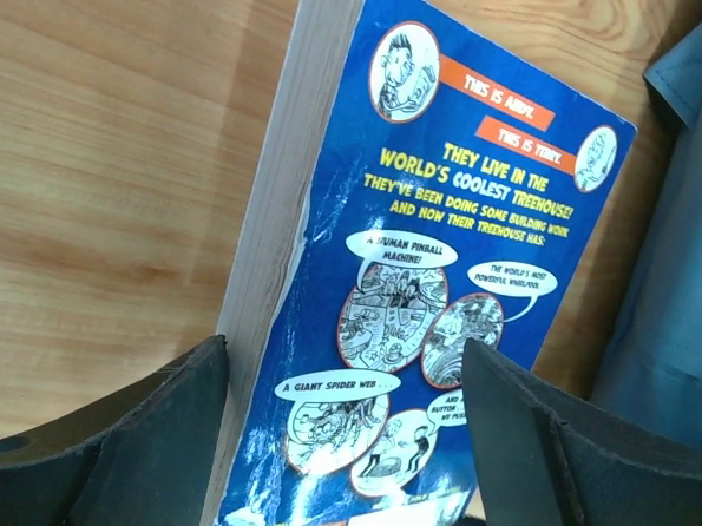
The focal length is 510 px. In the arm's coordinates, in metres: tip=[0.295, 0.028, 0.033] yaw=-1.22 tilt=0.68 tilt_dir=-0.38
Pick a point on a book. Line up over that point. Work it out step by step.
Book: at (394, 296)
Spot straight below the gripper: (344, 347)
Gap right in the picture ~ 0.017 m
Gap up in the picture ~ 0.013 m
Picture right, in the arm's axes = (cos(yaw), sin(yaw)) = (cos(-1.22), sin(-1.22)) = (0.344, -0.939)
Picture up, in the arm's axes = (-sin(yaw), cos(yaw)) = (0.939, 0.344)
Move = gap right * picture right + gap up * picture up = 0.017 * (0.344, -0.939) + 0.013 * (0.939, 0.344) = (0.018, -0.011) m
Goal = tip + move = (0.295, 0.028) + (0.018, -0.011) = (0.313, 0.017) m
Length of the move = sqrt(0.018**2 + (-0.011)**2) = 0.021 m
Lined up to begin with (within 0.02 m)? 0.021 >= 0.02, so no
